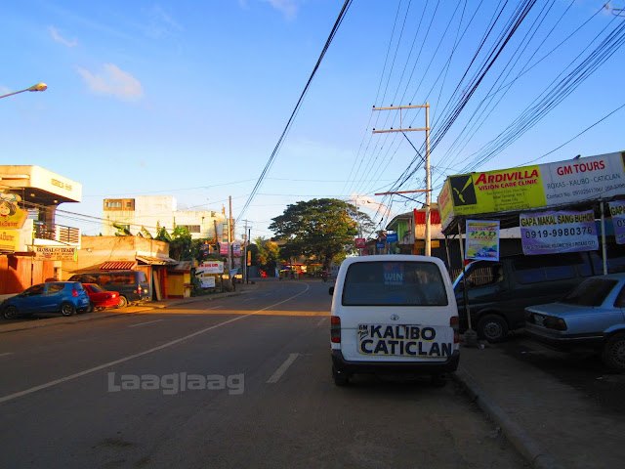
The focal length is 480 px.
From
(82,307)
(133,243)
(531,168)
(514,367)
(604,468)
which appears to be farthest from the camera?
(133,243)

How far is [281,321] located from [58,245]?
15913 mm

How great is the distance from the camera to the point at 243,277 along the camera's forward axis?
68.1 meters

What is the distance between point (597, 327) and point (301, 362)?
4.88m

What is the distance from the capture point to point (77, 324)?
18.4 m

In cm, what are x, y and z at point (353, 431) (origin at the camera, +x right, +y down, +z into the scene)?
(43, 208, 512)

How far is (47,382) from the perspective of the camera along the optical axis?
752 centimetres

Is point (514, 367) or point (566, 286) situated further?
point (566, 286)

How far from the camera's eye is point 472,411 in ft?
19.4

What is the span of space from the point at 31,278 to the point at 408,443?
26.1m

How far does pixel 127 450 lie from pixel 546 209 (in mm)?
8517

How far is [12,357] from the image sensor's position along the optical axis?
10328mm

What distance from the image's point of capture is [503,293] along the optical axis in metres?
10.7

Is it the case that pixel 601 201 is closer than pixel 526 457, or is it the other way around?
pixel 526 457

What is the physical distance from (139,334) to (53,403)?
25.6 feet

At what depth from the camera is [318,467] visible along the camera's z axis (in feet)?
13.7

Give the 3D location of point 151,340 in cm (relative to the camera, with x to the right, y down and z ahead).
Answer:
(-410, 270, 1235)

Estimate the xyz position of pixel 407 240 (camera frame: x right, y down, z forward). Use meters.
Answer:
(7.04, 0.47, 35.81)

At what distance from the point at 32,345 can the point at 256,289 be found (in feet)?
130

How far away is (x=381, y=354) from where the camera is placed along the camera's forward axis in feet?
20.5

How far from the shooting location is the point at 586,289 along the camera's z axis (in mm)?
7980

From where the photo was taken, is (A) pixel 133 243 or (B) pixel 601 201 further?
(A) pixel 133 243

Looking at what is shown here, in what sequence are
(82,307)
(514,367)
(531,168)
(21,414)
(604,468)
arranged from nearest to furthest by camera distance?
(604,468) < (21,414) < (514,367) < (531,168) < (82,307)
